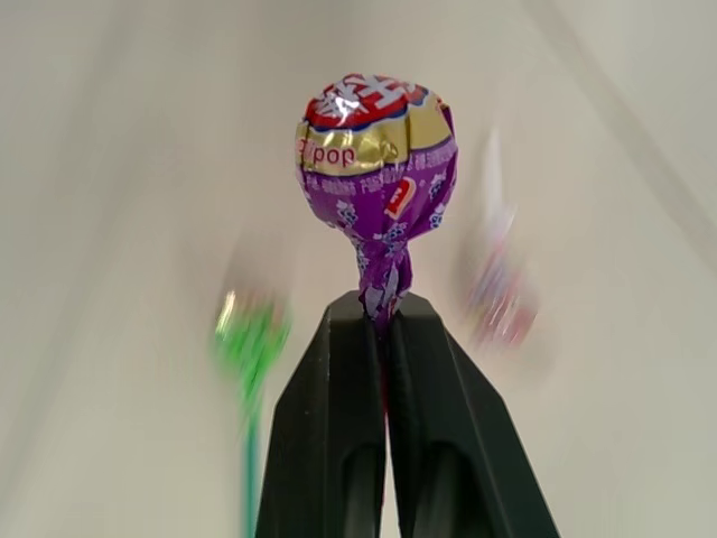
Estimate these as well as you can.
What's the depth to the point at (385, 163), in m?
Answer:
about 0.071 m
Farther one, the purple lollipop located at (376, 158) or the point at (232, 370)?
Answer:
the point at (232, 370)
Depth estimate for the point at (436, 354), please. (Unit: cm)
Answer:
about 7.2 cm
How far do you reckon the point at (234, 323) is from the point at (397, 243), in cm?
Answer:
about 10.9 cm
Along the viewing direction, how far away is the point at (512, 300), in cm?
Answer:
about 18.4 cm
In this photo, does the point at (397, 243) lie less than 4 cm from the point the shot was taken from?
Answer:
no
